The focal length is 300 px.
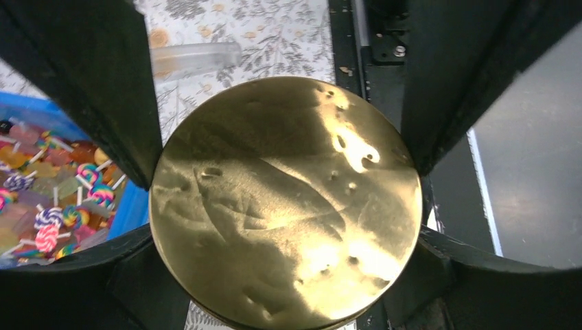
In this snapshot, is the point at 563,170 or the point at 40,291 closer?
the point at 40,291

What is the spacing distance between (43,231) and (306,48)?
366mm

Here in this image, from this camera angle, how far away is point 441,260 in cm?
7.7

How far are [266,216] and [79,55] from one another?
2.19 inches

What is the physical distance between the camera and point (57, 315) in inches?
2.24

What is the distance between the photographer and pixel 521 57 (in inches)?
2.30

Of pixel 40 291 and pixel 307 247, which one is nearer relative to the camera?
pixel 40 291

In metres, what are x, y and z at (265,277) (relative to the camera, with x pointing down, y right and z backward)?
(0.028, -0.007, -0.076)

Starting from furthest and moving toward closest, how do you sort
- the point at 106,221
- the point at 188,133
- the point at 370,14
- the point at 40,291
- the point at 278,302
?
the point at 370,14 → the point at 106,221 → the point at 188,133 → the point at 278,302 → the point at 40,291

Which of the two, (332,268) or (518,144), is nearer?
(332,268)

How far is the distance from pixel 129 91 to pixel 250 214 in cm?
4.5

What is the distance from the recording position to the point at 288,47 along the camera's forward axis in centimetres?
40.7

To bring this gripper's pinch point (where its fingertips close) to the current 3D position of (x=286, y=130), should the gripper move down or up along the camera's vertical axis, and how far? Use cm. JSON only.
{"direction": "up", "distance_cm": 3.1}

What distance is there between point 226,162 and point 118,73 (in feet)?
0.118

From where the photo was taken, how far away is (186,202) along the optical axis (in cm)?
8.5

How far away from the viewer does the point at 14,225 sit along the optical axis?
28.7 cm

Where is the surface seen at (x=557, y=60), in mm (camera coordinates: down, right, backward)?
(-148, 366, -404)

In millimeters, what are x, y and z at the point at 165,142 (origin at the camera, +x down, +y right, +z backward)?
(-31, -157, -361)

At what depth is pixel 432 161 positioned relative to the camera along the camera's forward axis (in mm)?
87

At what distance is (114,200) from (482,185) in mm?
407

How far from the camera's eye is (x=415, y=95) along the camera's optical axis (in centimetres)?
8.9

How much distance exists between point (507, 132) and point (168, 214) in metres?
0.424

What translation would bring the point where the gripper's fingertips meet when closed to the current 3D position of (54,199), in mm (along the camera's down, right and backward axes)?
(12, -237, -145)

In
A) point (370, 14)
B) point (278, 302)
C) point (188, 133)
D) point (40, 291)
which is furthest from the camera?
point (370, 14)

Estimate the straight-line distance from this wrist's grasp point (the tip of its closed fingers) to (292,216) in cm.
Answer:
6.7

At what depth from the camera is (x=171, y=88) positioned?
1.259 ft

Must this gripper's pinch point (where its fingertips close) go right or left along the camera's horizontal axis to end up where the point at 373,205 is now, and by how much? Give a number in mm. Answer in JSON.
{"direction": "right", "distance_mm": 25}
